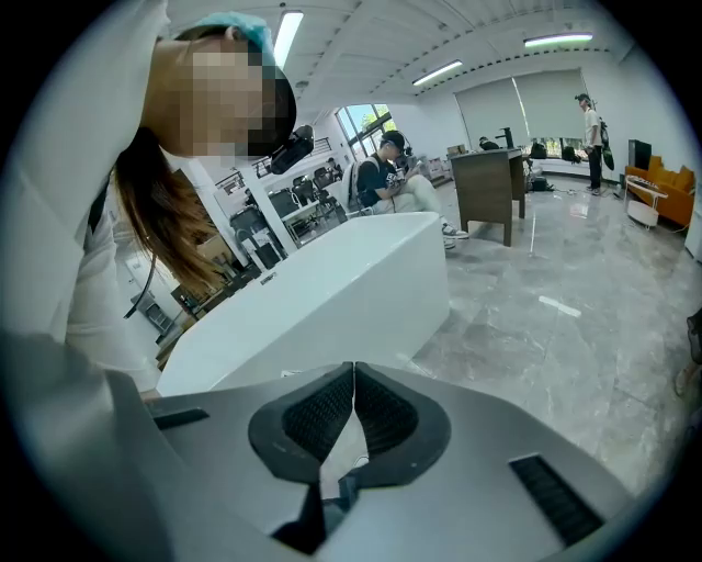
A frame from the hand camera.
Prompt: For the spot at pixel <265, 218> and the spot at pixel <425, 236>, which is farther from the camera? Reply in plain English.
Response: Of the spot at pixel <265, 218> and the spot at pixel <425, 236>, the more distant from the viewpoint is the spot at pixel <265, 218>.

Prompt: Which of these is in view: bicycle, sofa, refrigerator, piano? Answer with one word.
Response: Sofa

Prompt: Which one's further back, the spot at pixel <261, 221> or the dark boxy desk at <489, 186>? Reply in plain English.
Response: Measured from the camera, the farther of the spot at pixel <261, 221> and the dark boxy desk at <489, 186> is the spot at pixel <261, 221>.

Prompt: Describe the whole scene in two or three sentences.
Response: A gripper with dark, textured fingers is in the foreground of a bright indoor room, beside a large white angular object. A person with long hair leans in close on the left, while others sit or stand further back. The room has a glossy grey floor, ceiling lights, desks and chairs.

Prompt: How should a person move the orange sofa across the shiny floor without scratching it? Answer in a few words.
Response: Lift it, don't drag it.

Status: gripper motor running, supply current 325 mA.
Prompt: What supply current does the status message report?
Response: The reported supply current is 325 mA.

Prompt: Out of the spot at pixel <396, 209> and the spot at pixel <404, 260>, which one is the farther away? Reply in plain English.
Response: Between the spot at pixel <396, 209> and the spot at pixel <404, 260>, the object deeper in the scene is the spot at pixel <396, 209>.

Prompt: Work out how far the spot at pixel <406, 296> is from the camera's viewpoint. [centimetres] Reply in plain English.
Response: The distance between the camera and the spot at pixel <406, 296> comes out to 59.3cm.

